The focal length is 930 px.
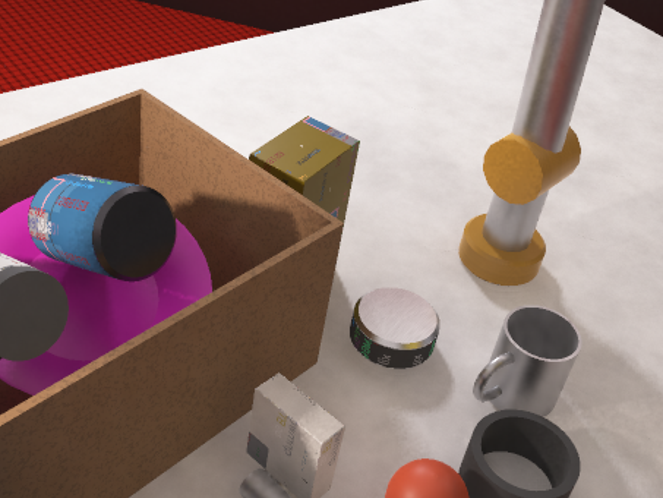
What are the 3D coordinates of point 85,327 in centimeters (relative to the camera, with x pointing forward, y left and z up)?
(76.3, 20.1, -6.4)

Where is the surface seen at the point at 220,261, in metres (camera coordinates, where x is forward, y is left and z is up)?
(0.910, 0.109, -0.012)

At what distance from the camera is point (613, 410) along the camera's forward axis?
891 millimetres

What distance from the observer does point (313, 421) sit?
28.42 inches

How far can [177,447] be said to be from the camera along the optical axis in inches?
29.93

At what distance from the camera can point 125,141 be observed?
90.2 cm

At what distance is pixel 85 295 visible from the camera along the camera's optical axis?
2.554 feet

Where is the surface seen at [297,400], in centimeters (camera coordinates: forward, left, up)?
(73.5, 2.7, -12.0)

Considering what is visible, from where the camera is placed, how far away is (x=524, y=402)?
85.1 cm

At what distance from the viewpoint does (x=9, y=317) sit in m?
0.60

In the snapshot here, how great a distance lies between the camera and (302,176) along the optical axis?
0.83 meters

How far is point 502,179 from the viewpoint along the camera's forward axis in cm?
94.3
